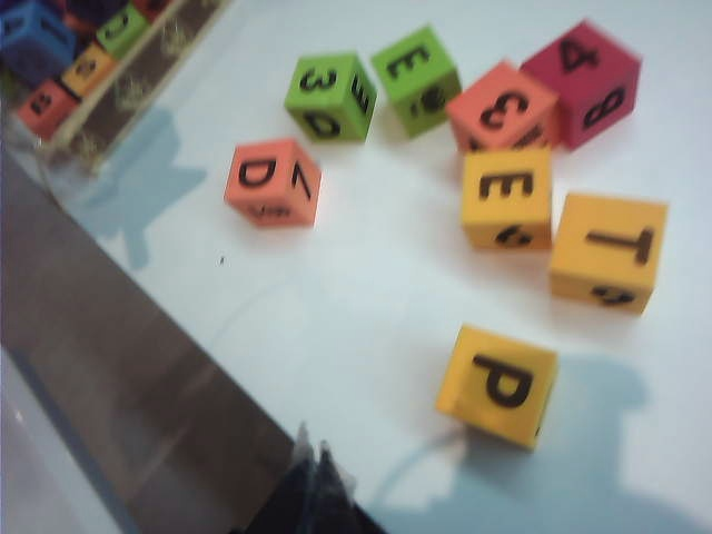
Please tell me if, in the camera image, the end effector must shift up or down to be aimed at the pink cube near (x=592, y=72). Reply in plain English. The gripper should go up.
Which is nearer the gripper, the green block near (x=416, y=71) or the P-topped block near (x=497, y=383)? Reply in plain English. It's the P-topped block.
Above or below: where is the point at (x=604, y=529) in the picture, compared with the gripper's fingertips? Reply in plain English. In the picture, the point at (x=604, y=529) is below the gripper's fingertips.
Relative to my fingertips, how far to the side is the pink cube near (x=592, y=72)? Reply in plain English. Approximately 0.145 m right.
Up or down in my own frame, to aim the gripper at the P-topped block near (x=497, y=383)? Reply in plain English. Go down.
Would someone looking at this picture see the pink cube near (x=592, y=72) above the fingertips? Yes.
